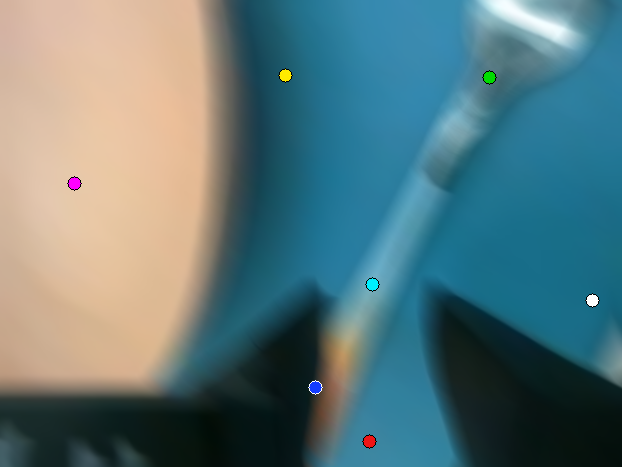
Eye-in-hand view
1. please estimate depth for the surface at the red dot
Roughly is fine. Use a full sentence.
Judging by eye, the surface at the red dot is 15 centimeters from the camera.
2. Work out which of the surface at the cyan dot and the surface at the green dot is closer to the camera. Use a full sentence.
Looking at the surface at the cyan dot and the surface at the green dot, what sits nearer the lens is the surface at the green dot.
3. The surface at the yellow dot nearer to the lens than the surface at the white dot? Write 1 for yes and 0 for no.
0
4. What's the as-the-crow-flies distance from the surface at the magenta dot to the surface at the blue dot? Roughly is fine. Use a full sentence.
The estimated distance from the surface at the blue dot to the surface at the magenta dot is 15 centimeters.
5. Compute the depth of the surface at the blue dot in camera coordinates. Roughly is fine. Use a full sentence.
The distance from the camera to the surface at the blue dot is 8 centimeters.
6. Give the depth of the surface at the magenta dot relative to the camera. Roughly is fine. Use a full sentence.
The photo places the surface at the magenta dot at a depth of 18 centimeters.
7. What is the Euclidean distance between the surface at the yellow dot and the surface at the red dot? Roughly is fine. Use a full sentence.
The surface at the yellow dot and the surface at the red dot sit about 13 centimeters from each other.
